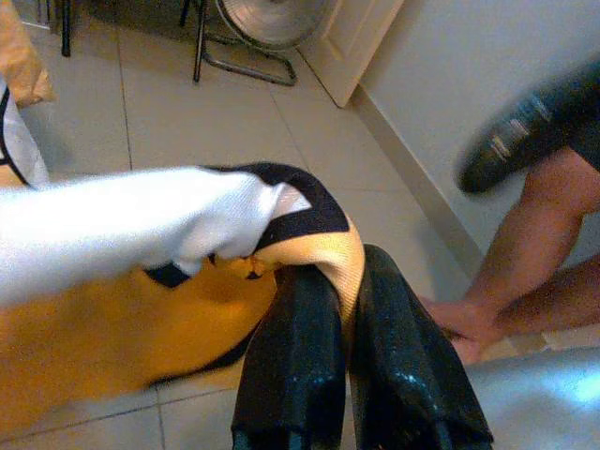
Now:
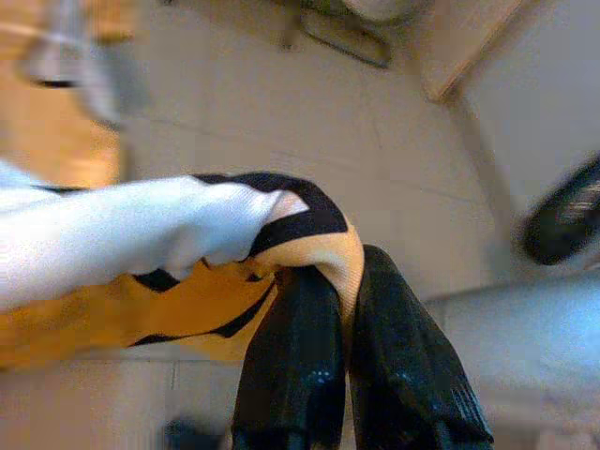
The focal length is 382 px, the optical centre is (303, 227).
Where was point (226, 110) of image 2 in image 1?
[151, 150]
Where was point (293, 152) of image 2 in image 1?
hidden
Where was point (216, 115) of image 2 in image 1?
[142, 157]
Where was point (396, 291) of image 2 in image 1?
on the gripper
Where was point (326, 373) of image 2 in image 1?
on the gripper
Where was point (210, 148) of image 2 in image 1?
hidden
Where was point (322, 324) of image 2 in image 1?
on the gripper
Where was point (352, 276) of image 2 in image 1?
moved
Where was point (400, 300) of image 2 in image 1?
on the gripper
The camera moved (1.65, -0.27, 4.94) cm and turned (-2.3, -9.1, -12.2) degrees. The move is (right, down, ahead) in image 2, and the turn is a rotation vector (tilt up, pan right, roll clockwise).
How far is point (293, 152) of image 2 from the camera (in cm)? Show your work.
Same point in image 1: hidden, so can't triangulate
Depth ≈ 93.9 cm
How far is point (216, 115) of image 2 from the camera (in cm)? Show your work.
Same point in image 1: (142, 157)
Lens distortion: small
Without the rotation = (142, 157) rotated by (2.3, 9.1, 12.2) degrees = (227, 120)
Disparity in x = 227 - 216 = 11 px
Pixels from centre = 227 - 303 = -76 px
Depth = (focal length × move right - pixels from centre × move ahead) / disparity = (382 × 1.65 - (-76) × 4.94) / 11 = (630.3 - (-375.44)) / 11 = 1005.74 / 11 = 91.4 cm
